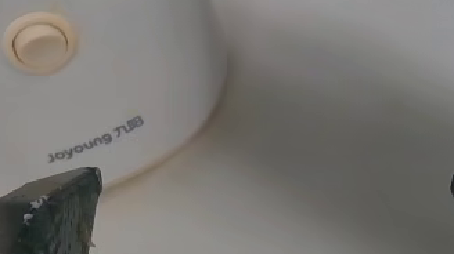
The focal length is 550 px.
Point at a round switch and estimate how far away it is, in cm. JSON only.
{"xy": [40, 42], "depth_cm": 17.6}
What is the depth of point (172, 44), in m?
0.209
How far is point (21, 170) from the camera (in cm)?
22.0
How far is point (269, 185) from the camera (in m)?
0.220
